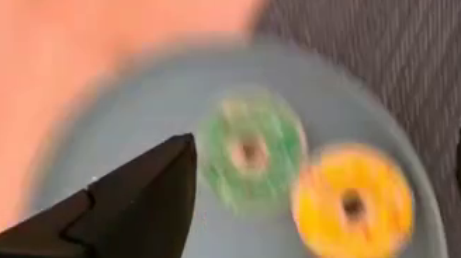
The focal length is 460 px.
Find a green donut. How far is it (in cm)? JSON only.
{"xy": [250, 136], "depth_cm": 20.3}
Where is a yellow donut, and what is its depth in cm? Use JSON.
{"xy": [353, 199], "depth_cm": 19.2}
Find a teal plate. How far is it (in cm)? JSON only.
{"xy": [246, 254], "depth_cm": 21.3}
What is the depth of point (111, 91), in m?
0.23
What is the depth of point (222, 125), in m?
0.21
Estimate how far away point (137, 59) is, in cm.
23.0
